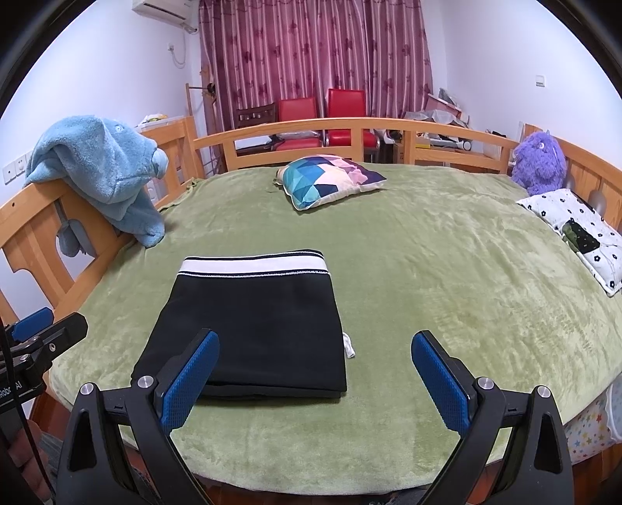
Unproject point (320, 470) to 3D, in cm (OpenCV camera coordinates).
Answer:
(0.6, 24.7, 20.8)

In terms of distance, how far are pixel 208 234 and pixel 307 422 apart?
2.045ft

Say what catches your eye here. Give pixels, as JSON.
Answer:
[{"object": "small white tag", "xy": [349, 346]}]

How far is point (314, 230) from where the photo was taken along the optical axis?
0.656m

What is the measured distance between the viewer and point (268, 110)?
79.60 inches

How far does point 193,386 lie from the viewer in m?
0.078

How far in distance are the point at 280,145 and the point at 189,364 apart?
6.632 ft

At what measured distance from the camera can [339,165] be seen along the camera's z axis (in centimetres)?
83.8

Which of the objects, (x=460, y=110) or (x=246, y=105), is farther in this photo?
(x=246, y=105)

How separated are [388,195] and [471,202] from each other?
0.349 metres

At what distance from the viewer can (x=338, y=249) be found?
575 mm

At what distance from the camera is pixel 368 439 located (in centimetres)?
23.6

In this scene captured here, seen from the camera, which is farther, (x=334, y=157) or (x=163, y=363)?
(x=334, y=157)

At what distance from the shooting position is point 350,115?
6.394ft

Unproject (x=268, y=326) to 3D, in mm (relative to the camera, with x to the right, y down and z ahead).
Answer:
(-70, 93, 343)

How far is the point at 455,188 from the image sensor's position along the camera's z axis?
0.888 m

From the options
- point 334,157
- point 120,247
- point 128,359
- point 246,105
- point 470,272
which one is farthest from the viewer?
point 246,105

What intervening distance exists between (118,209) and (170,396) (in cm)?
76.7
